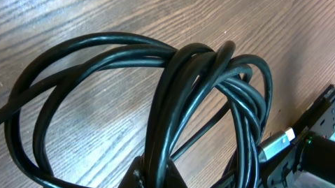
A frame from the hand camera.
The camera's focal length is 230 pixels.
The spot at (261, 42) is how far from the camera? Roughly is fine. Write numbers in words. thirty-one centimetres
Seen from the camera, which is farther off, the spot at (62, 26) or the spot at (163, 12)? the spot at (163, 12)
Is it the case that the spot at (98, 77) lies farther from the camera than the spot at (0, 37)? yes
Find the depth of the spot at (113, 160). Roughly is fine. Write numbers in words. twenty-three centimetres
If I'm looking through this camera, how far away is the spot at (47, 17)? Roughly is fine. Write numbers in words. seventeen centimetres
